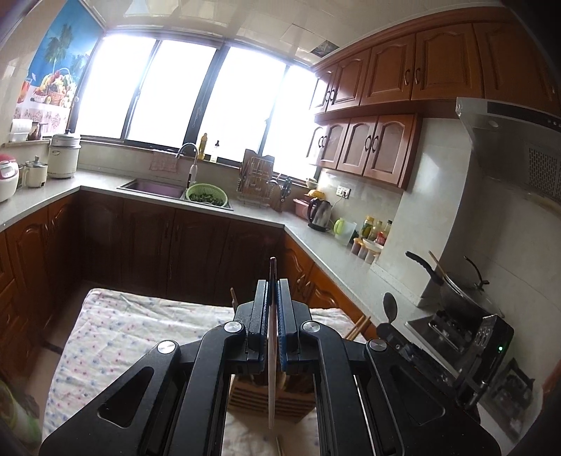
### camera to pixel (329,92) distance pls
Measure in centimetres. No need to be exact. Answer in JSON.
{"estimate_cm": 142}

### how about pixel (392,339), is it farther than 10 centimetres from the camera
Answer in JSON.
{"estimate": true}

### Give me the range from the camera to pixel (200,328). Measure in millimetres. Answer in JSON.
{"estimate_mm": 456}

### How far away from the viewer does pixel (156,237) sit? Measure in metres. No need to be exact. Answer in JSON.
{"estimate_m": 1.24}

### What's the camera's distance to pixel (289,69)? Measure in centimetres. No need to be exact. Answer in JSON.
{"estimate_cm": 174}

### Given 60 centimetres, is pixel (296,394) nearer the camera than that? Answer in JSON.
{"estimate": true}

